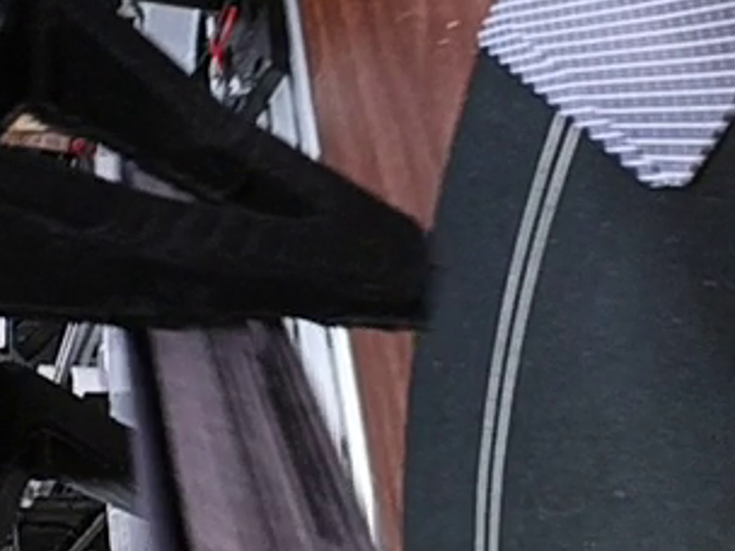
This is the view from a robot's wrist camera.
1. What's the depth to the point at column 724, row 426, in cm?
15.3 centimetres
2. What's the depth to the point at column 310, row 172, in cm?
9.8 centimetres
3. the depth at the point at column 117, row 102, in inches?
4.0 inches
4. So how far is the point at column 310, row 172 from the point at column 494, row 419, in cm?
14.1 centimetres
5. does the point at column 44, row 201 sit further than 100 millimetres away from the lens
No
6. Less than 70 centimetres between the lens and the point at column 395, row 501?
Yes
